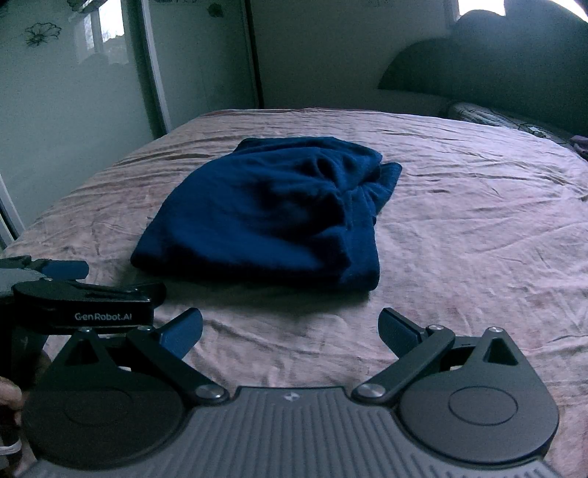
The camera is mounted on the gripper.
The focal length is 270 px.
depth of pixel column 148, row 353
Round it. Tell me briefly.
I'd estimate 7 centimeters.

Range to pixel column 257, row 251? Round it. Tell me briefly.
21 centimeters from the camera.

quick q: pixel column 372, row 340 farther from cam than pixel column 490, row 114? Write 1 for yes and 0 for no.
0

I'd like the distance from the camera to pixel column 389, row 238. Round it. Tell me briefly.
24 centimeters.

